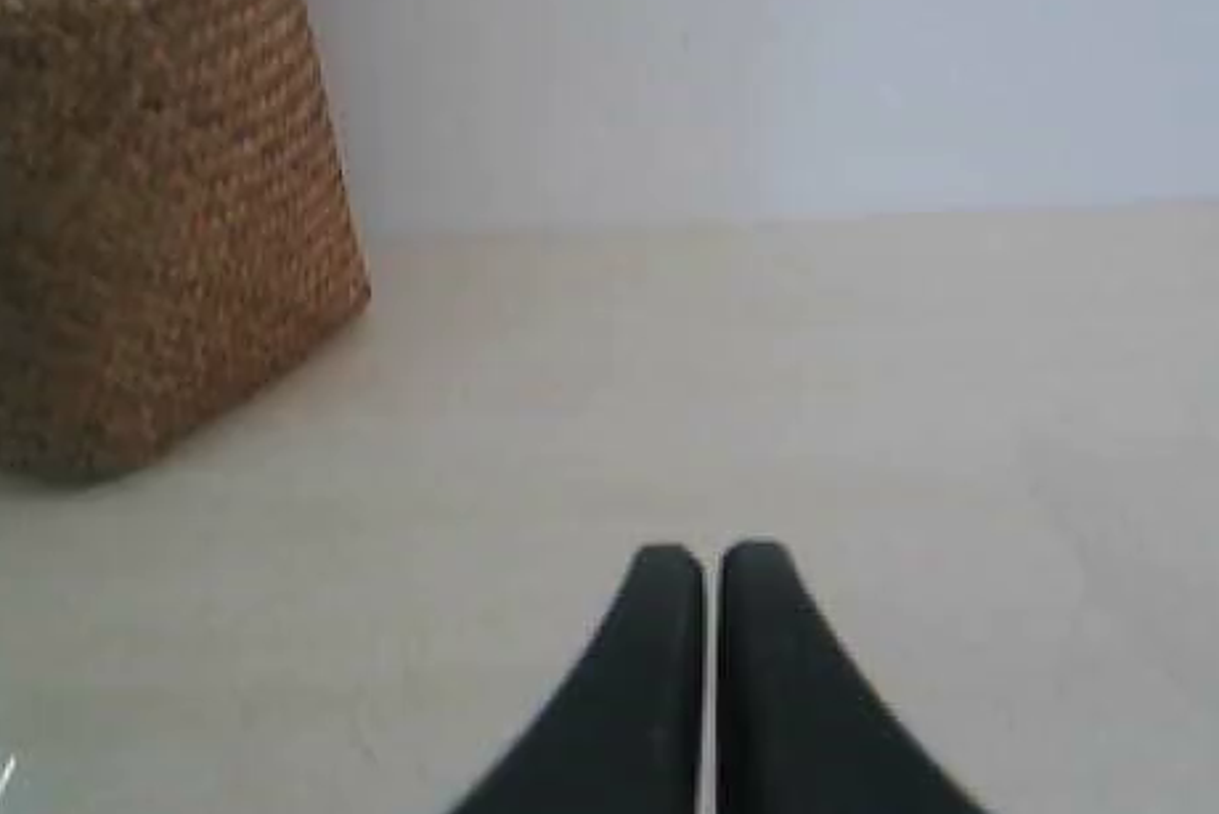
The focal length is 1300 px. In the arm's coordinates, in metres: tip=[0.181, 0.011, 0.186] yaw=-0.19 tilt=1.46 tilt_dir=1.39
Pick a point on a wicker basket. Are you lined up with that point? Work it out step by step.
Wicker basket: at (109, 102)
Going straight down, the gripper lands: below the picture
Gap right in the picture ≈ -0.206 m
Gap up in the picture ≈ 0.329 m
Picture right, in the arm's axes = (cos(yaw), sin(yaw)) = (cos(-0.19), sin(-0.19)) = (0.982, -0.189)
Picture up, in the arm's axes = (-sin(yaw), cos(yaw)) = (0.189, 0.982)
Move = gap right × picture right + gap up × picture up = -0.206 × (0.982, -0.189) + 0.329 × (0.189, 0.982) = (-0.140, 0.362) m
New position = tip + move = (0.181, 0.011) + (-0.140, 0.362) = (0.041, 0.373) m
Distance to move = √((-0.140)² + 0.362²) = 0.388 m
Lined up (within 0.02 m)? 0.388 ≥ 0.02, so no
